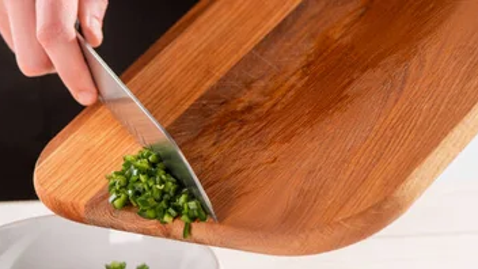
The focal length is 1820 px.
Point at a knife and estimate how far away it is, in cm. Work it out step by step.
Location: (141, 122)
Edge pixels: (76, 33), (216, 219)
Apparent size = √((216 − 76)² + (219 − 33)²) = 233 px
Real size ≈ 12.3 cm
Distance = focal length × real size ÷ apparent size = 1820 × 12.3 ÷ 233 = 96.1 cm
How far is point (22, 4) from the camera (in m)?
1.00
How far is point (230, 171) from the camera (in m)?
0.97
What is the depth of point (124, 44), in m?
1.31
